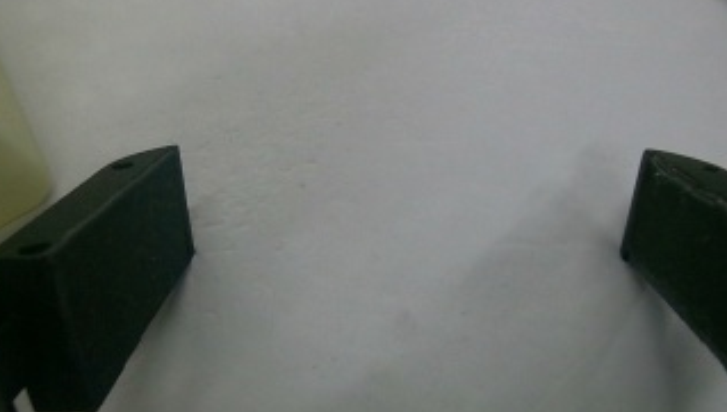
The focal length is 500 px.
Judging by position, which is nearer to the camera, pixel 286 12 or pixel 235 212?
pixel 235 212

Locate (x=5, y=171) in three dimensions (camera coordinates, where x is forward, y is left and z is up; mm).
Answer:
(91, 65, 6)

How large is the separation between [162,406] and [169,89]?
0.222 ft

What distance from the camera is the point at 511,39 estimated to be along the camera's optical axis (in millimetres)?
120

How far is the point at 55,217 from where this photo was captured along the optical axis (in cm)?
6.7

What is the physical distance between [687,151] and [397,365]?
8.0cm

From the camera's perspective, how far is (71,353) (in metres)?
0.063

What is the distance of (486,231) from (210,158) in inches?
2.38

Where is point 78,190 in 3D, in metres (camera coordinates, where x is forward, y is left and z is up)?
(0.074, 0.042, 0.002)

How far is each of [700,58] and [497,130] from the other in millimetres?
58

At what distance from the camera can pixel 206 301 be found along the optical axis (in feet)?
0.313

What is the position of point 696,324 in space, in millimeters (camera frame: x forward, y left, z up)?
(73, -50, -18)

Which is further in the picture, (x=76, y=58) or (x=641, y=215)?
(x=76, y=58)

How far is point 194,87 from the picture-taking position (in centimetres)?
11.4

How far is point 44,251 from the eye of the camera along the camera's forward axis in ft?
0.199

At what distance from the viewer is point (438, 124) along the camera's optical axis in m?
0.111

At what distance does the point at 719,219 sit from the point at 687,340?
0.037 metres

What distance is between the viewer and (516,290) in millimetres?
96

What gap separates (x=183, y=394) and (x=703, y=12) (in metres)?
0.152

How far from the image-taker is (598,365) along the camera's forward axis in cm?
9.1
